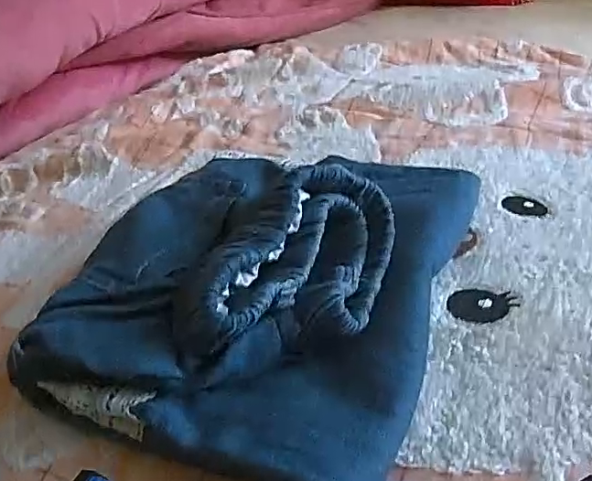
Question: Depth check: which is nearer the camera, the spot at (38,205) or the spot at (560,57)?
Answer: the spot at (38,205)

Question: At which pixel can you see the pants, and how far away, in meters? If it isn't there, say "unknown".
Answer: (274,309), 0.223m

